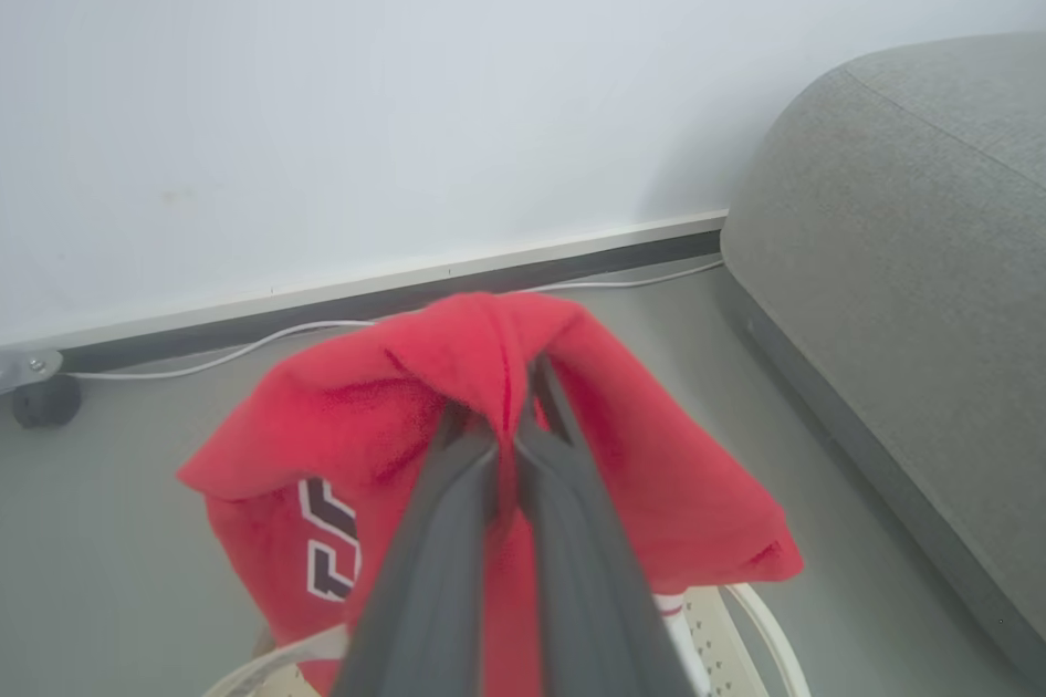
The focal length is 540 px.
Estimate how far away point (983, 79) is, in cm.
40.9
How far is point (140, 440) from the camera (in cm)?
58.2
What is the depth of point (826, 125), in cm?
47.6
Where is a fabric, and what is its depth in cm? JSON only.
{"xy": [975, 228], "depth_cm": 36.2}
